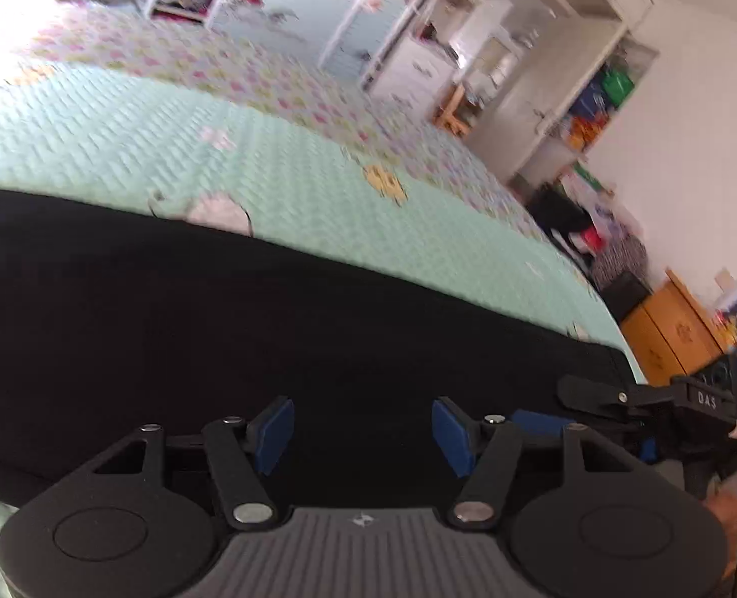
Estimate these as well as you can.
[INFO] the spot at (329, 359) distance to camera: 24 cm.
[INFO] farther from viewpoint the spot at (655, 315) vs the spot at (236, 64): The spot at (655, 315).
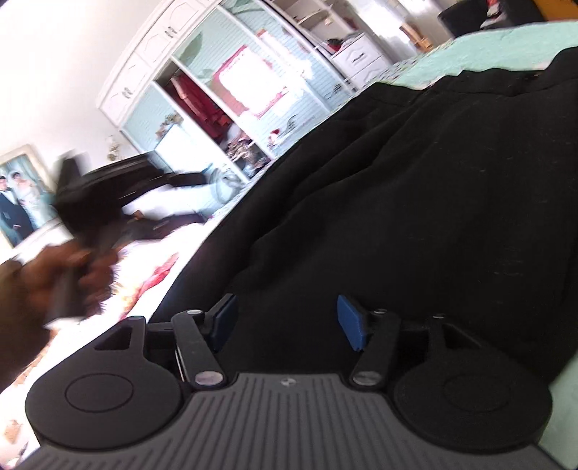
[INFO] the spot at (238, 67) distance to camera: 194 cm.
[INFO] farther from viewpoint the spot at (366, 75) vs the spot at (95, 126): The spot at (95, 126).
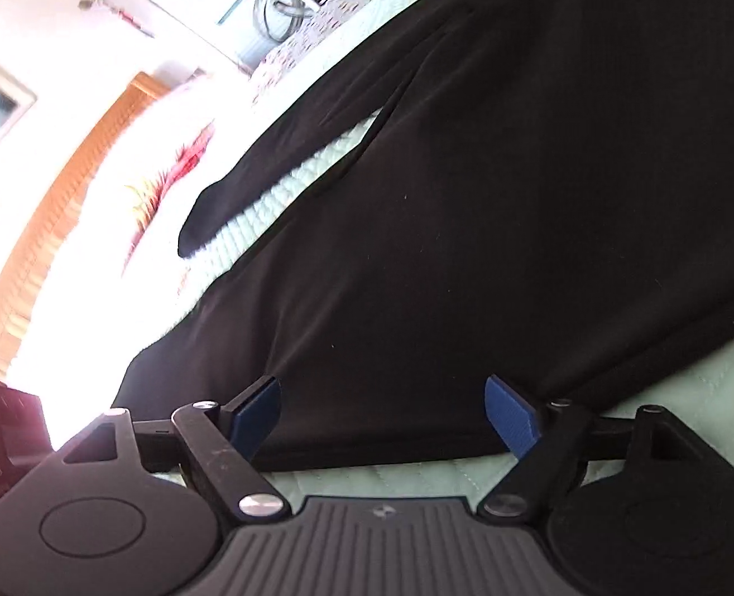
[INFO] the spot at (211, 5) distance to camera: 202 cm.
[INFO] farther from viewpoint the spot at (250, 88) vs the spot at (161, 29): The spot at (161, 29).
